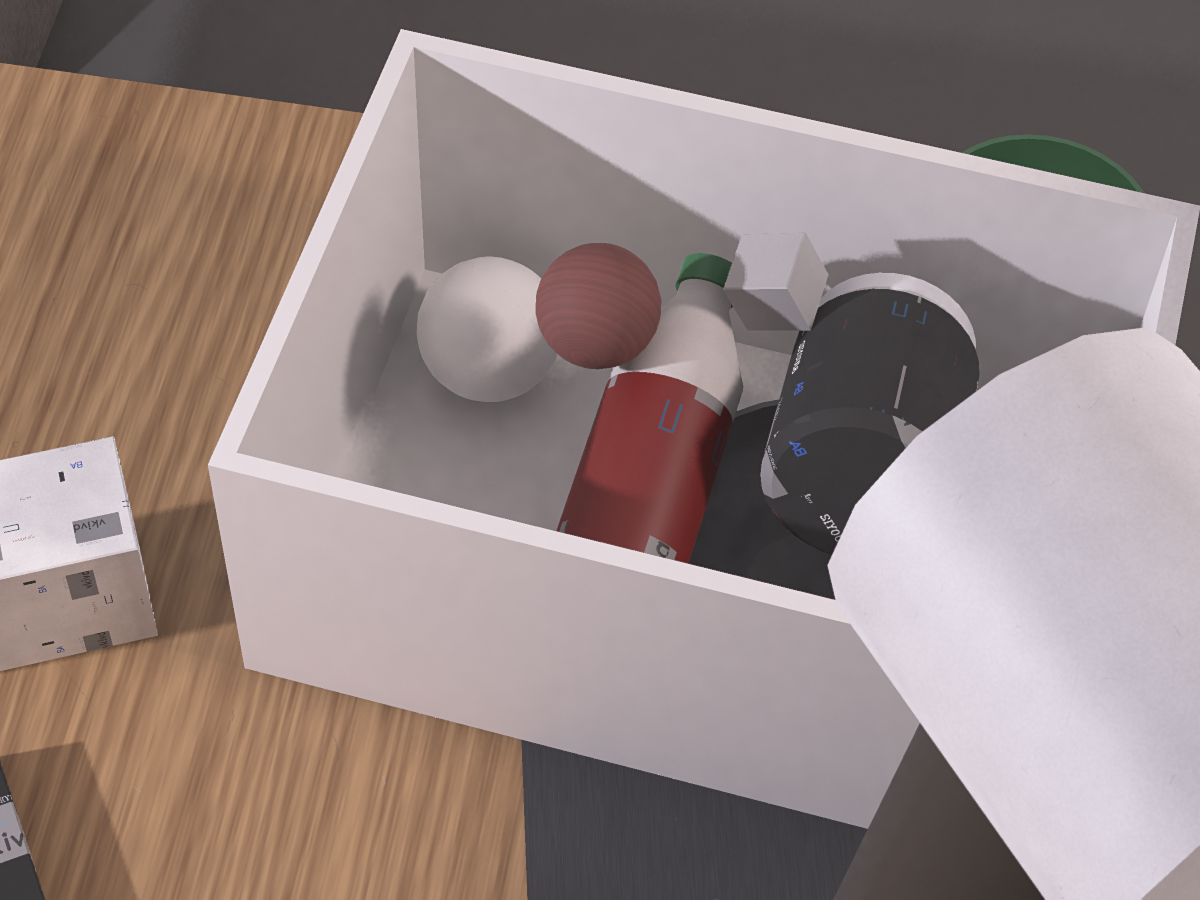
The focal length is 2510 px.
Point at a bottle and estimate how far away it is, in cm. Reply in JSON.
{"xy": [662, 426], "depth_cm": 112.4}
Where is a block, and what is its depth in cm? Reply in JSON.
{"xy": [776, 282], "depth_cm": 113.2}
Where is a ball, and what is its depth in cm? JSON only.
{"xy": [484, 330], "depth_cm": 121.7}
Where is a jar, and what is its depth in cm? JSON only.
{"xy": [862, 396], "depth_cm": 108.6}
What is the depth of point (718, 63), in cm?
244.9
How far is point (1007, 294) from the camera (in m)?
1.210
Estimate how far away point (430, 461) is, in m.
1.250
